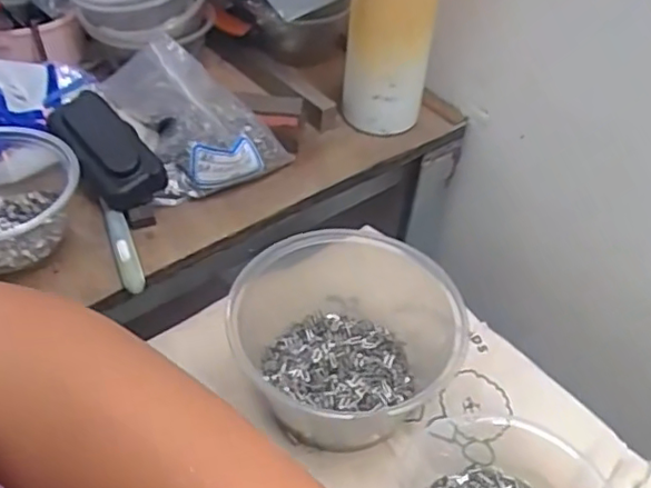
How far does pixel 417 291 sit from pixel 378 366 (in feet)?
0.278

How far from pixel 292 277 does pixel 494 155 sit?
9.10 inches

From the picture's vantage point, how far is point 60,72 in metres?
0.554

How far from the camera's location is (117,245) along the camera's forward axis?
46.7 cm

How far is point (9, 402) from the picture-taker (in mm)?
224

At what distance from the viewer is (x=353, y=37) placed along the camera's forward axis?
1.813 feet

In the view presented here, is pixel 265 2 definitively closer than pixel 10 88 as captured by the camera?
No

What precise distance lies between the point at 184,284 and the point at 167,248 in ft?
0.177

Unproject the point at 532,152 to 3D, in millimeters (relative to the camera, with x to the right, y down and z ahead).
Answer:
(184, -81, 593)

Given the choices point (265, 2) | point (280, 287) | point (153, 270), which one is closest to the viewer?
point (153, 270)

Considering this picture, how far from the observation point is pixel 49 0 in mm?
562

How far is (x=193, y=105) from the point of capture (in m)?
0.507

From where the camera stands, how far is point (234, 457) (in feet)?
0.735

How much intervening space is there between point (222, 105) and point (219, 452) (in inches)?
14.36

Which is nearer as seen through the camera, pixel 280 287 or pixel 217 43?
pixel 280 287

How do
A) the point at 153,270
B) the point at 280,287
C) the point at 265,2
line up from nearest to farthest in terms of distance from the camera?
1. the point at 153,270
2. the point at 280,287
3. the point at 265,2

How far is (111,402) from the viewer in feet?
0.738

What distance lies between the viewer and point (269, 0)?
599 millimetres

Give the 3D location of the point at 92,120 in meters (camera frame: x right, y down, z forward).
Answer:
(-0.176, -0.094, 0.506)

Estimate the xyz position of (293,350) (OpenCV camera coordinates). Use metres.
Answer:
(-0.022, 0.072, 0.451)

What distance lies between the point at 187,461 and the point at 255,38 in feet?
1.616

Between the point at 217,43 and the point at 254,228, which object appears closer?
the point at 254,228

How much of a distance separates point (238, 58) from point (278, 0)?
73 mm
